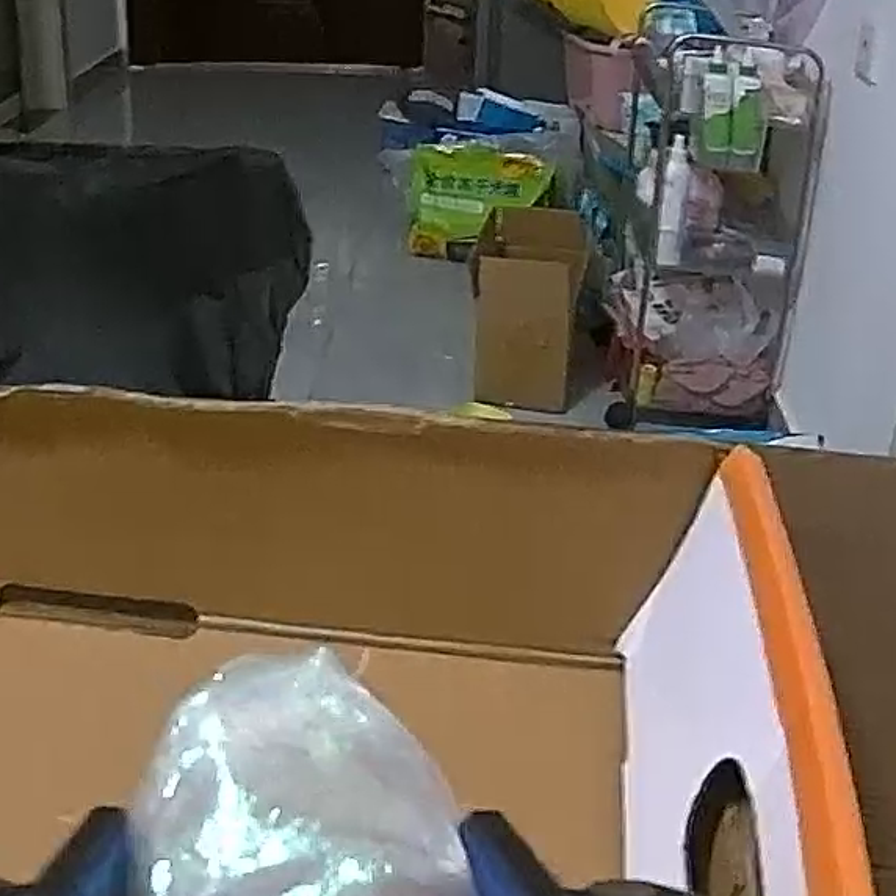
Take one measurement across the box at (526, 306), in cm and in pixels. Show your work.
Actual size ~ 17.7 cm
Opposite edges: (474, 299), (577, 314)
Apparent size = sqrt((577 - 474)**2 + (314 - 299)**2) = 104 px
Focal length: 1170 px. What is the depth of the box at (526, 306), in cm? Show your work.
Distance from the camera = focal length * actual size / apparent size = 1170 * 17.7 / 104 = 199.1 cm
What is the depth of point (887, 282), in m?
1.35
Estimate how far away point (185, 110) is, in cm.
393.7
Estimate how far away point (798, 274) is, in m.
1.74
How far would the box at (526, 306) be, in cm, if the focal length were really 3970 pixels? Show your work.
Distance from the camera = focal length * actual size / apparent size = 3970 * 17.7 / 104 = 675.7 cm
